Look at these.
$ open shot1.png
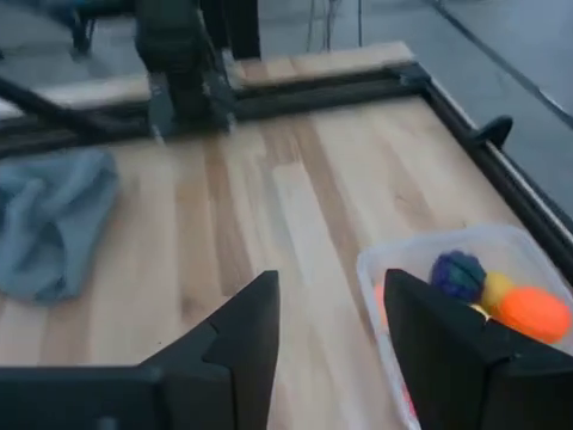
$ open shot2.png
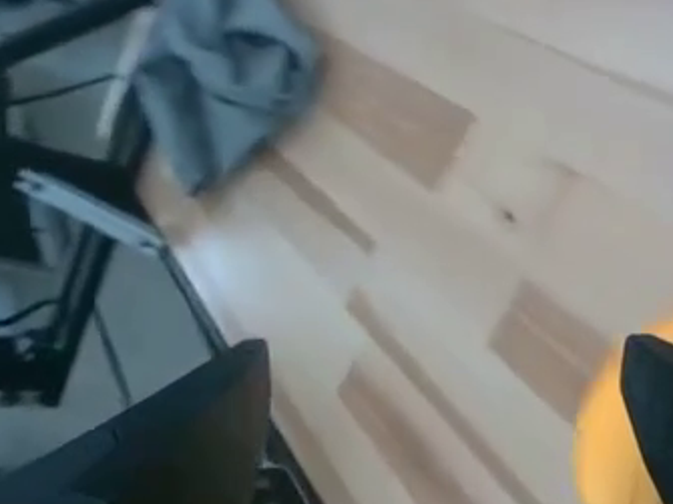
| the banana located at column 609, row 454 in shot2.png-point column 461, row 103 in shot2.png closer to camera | the banana located at column 609, row 454 in shot2.png |
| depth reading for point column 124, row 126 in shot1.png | 561 mm |
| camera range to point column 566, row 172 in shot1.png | 1757 mm |
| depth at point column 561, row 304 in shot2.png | 272 mm |
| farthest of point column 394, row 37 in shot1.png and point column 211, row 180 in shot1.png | point column 394, row 37 in shot1.png |
